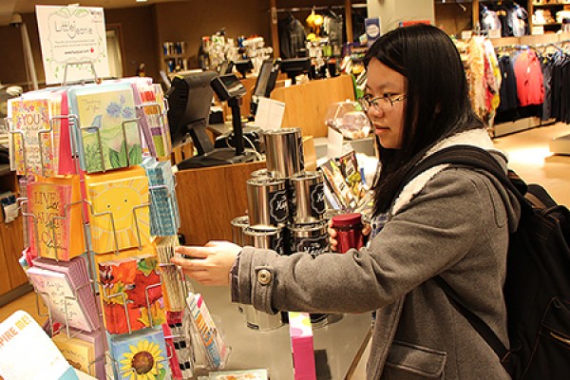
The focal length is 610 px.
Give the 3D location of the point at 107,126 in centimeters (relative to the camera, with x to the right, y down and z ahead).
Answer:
(-39, -14, 135)

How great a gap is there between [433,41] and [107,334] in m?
0.97

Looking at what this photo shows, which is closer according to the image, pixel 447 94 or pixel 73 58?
pixel 447 94

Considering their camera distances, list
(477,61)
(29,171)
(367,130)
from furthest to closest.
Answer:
(477,61) → (367,130) → (29,171)

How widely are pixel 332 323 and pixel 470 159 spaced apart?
1000mm

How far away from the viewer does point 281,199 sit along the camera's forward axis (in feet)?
6.48

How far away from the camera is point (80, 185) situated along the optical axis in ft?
4.57

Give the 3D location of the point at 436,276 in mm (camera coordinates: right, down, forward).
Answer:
(296, 170, 1197)

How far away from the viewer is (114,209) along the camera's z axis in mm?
1327

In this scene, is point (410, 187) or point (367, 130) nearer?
point (410, 187)

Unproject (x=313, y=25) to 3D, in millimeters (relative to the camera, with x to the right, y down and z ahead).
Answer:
(610, -3589, 13367)

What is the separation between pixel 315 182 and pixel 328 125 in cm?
236

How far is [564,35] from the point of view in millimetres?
11547

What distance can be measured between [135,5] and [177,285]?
1388cm

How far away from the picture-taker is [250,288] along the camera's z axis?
118cm

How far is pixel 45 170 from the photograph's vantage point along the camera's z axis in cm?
140

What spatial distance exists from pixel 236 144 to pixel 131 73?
40.3 feet

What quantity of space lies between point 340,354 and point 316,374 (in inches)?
5.1

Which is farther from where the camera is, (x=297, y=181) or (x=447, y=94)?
(x=297, y=181)

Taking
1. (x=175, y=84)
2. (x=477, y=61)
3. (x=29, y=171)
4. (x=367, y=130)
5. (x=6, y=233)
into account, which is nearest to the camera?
(x=29, y=171)

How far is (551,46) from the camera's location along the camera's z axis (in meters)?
10.5

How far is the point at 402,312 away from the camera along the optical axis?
1230 mm

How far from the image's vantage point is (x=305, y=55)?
7633mm
